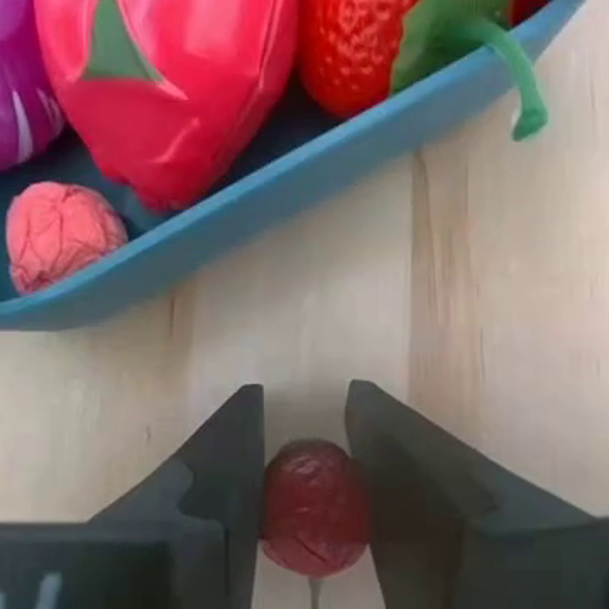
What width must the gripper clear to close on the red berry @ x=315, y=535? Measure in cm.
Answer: 1.6 centimetres
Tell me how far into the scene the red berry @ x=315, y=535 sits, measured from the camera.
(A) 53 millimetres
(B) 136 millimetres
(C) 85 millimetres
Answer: (C) 85 millimetres
